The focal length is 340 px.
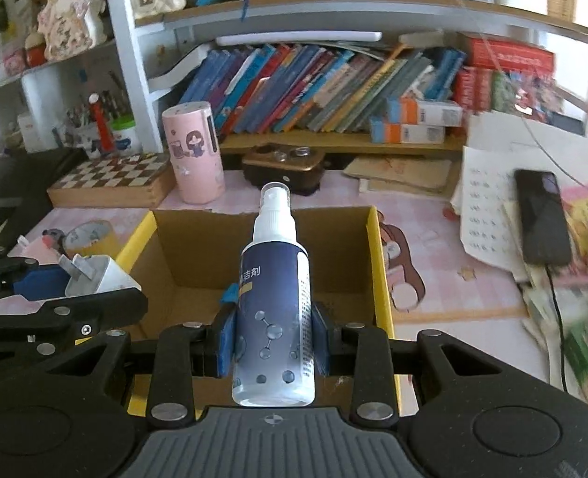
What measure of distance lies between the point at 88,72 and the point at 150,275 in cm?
88.5

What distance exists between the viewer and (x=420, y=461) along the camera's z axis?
45mm

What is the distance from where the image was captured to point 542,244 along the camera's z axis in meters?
0.369

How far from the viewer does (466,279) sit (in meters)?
0.392

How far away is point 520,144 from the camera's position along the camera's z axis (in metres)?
0.462

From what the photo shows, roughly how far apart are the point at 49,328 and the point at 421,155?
662mm

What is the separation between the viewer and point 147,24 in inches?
20.89

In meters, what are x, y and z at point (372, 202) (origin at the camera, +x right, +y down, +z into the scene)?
(0.124, -0.058, 0.544)

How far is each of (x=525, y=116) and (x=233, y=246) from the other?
1.924 feet

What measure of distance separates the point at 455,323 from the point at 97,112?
2.557 feet

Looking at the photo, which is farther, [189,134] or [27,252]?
[189,134]

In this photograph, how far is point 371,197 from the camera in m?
0.554

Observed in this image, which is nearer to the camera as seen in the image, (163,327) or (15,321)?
(15,321)

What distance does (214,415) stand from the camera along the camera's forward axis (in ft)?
0.180

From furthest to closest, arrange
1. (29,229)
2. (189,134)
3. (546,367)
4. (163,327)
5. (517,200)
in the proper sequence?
(29,229) → (189,134) → (517,200) → (163,327) → (546,367)

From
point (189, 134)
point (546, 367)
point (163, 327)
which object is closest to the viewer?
point (546, 367)

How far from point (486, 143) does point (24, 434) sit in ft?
1.966

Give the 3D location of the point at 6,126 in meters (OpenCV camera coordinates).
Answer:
(-1.056, -0.410, 0.922)

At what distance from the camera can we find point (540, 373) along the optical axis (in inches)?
10.82

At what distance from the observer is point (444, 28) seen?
0.608 m

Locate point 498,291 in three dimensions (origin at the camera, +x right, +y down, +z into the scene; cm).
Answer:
(24.8, 6.5, 37.0)

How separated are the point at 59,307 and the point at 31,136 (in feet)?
3.334
